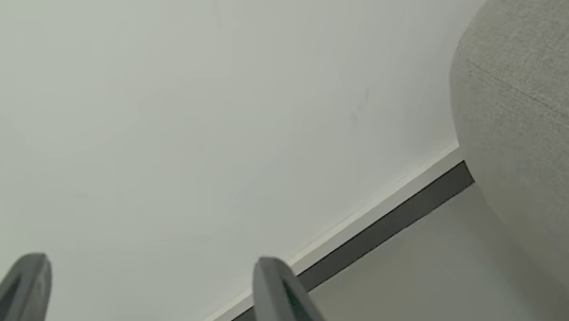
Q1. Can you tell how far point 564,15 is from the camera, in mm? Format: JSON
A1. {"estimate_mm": 367}

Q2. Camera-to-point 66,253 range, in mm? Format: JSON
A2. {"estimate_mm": 744}

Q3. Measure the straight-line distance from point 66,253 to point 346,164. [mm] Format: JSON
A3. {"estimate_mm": 435}

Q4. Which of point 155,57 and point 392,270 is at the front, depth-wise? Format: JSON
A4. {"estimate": "point 155,57"}

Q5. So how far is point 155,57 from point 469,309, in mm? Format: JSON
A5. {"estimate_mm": 491}

